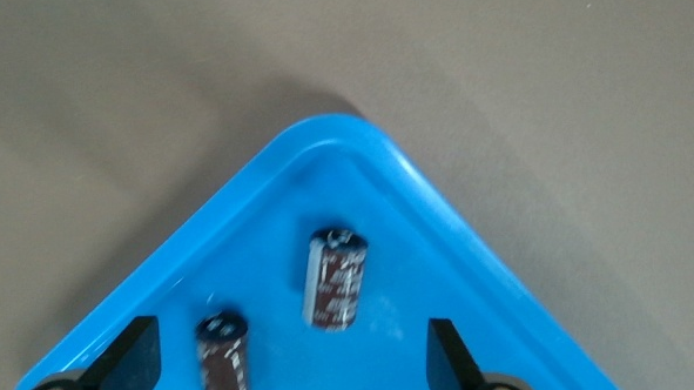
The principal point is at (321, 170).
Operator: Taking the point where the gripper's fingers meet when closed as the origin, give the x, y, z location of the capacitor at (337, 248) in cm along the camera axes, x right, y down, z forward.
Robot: (1.8, -2.4, 6.3)
